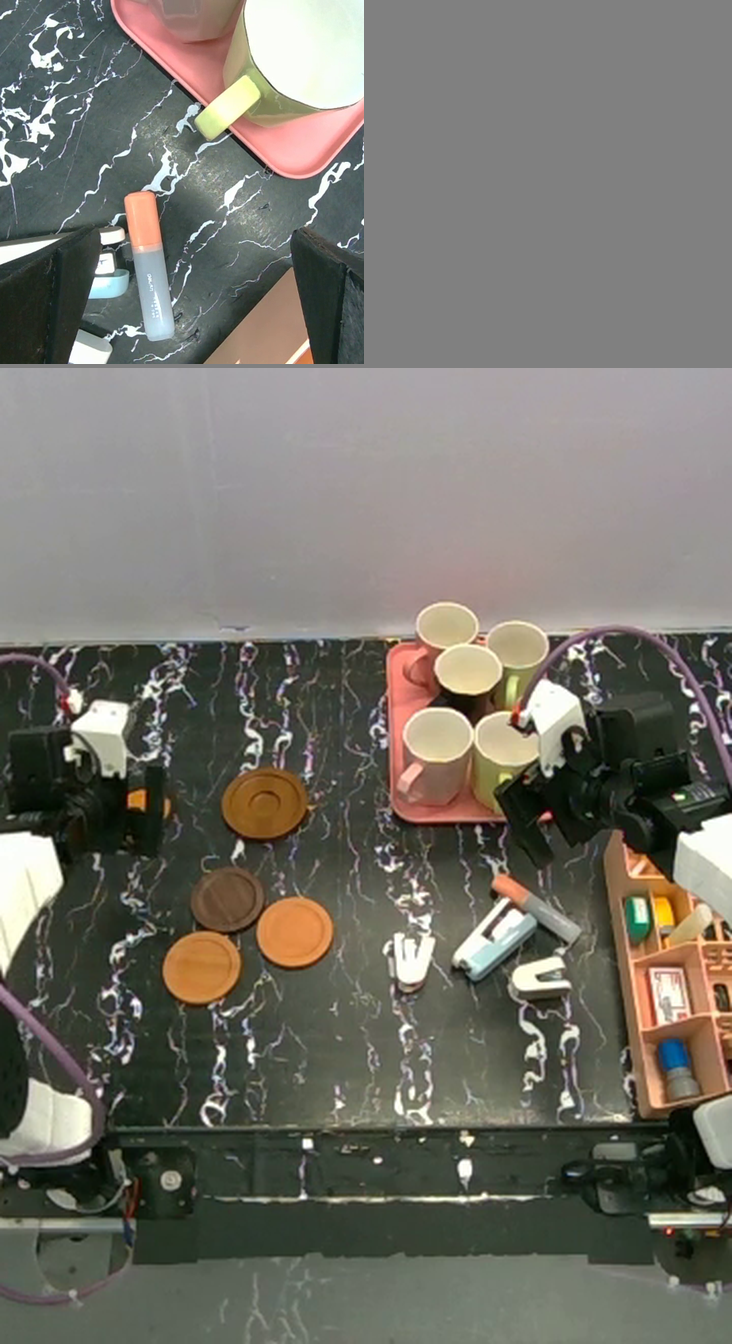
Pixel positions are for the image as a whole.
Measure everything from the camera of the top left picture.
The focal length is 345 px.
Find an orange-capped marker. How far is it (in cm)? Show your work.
Position in the image: (147, 262)
Endpoints: (138, 191), (160, 340)
Apparent size = √((160 - 138)² + (340 - 191)²) = 151 px
True size ≈ 11.8 cm
Depth = focal length · true size / apparent size = 345 · 11.8 / 151 = 27.0 cm
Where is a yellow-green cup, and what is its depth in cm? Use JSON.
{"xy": [318, 55], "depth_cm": 17.1}
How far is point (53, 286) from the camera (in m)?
0.105
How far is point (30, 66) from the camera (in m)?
0.263
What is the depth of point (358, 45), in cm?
17.5
